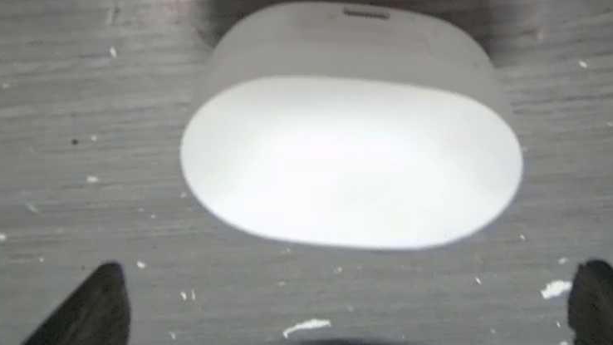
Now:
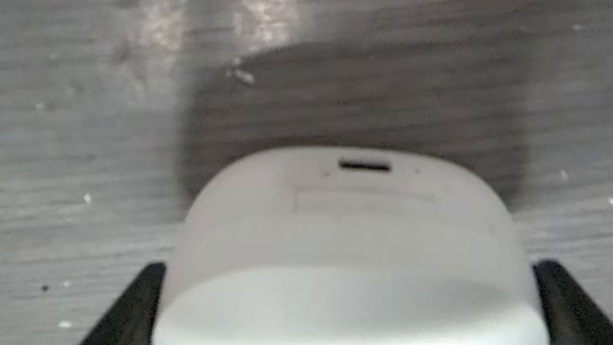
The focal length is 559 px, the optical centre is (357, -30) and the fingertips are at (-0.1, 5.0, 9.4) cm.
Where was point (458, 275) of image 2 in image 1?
[446, 97]
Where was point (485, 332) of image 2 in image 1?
[470, 152]
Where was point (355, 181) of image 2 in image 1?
[357, 23]
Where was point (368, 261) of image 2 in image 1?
[361, 79]
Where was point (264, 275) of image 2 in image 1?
[271, 88]
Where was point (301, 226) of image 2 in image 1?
[309, 49]
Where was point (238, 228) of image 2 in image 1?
[248, 53]
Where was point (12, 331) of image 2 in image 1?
[45, 185]
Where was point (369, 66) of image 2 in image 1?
out of view
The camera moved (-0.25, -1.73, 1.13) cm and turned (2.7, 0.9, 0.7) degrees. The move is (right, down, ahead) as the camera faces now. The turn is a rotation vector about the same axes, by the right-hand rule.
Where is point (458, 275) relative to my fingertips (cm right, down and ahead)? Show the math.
In image 1: (446, 97)
Lens distortion: small
With the camera's turn undone = (446, 97) rotated by (-2.7, -0.9, -0.7) degrees = (440, 124)
Shift in y = 124 − 275 = -151 px
Pixels from centre = 124 − (-30) = 154 px
Depth = (focal length × move down − pixels from centre × move ahead) ÷ shift = (559 × (-1.73) − 154 × 1.13) ÷ (-151) = (-967.07 − 174.02) ÷ (-151) = -1141.09 ÷ (-151) = 7.6 cm
Right of the camera ≈ 1.4 cm
Down from the camera ≈ 3.9 cm
Offset = (right, down, depth) − fingertips = (1.4, 3.9, 7.6) − (-0.1, 5.0, 9.4) = (1.5, -1.1, -1.8) cm
Between the fingers? no
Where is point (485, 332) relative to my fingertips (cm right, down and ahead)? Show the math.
In image 1: (470, 152)
Lens distortion: small
With the camera's turn undone = (470, 152) rotated by (-2.7, -0.9, -0.7) degrees = (465, 180)
Shift in y = 180 − 332 = -152 px
Pixels from centre = 180 − (-30) = 210 px
Depth = (focal length × move down − pixels from centre × move ahead) ÷ shift = (559 × (-1.73) − 210 × 1.13) ÷ (-152) = (-967.07 − 237.3) ÷ (-152) = -1204.37 ÷ (-152) = 7.9 cm
Right of the camera ≈ 1.8 cm
Down from the camera ≈ 4.8 cm
Offset = (right, down, depth) − fingertips = (1.8, 4.8, 7.9) − (-0.1, 5.0, 9.4) = (1.9, -0.2, -1.5) cm
Between the fingers? yes
